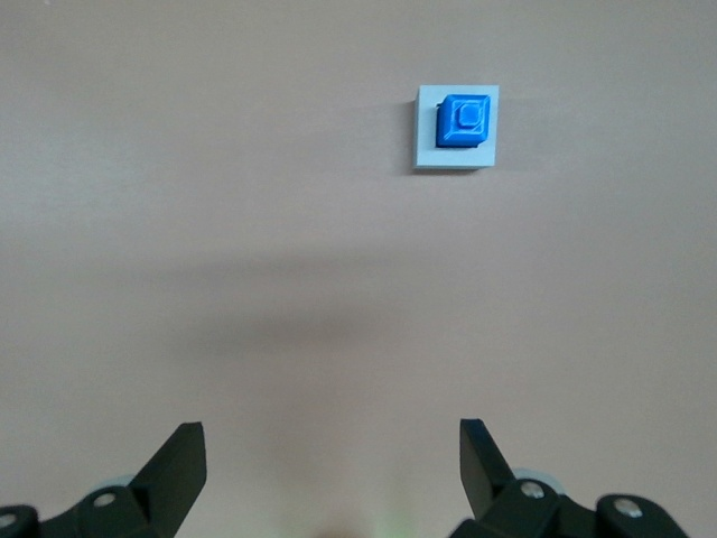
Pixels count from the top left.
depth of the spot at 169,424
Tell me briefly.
65.8 cm.

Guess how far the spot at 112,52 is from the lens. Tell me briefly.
Approximately 57.8 cm.

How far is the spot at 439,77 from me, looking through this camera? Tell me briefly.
That's 56.6 cm.

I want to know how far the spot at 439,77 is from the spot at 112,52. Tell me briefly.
Estimated: 44.2 cm.

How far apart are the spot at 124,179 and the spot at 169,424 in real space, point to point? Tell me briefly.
I'd say 37.0 cm.

